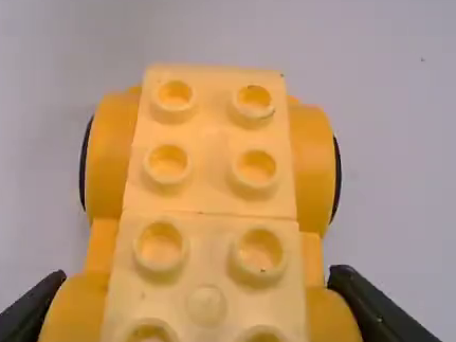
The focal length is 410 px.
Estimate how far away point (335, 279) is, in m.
0.087
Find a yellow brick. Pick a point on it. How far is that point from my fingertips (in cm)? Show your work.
Where the fingertips would meet: at (199, 291), depth ≈ 9.5 cm
Yellow brick: at (205, 312), depth ≈ 6.6 cm
Ahead = object depth - fingertip depth = 6.6 - 9.5 = -2.9 cm
Right of the fingertips ≈ 0.1 cm
Down from the fingertips ≈ -0.7 cm
Total distance = √(ahead² + right² + down²) = √((-2.9)² + 0.1² + (-0.7)²) = 3.0 cm
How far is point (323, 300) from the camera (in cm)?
7.4
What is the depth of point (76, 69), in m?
0.145
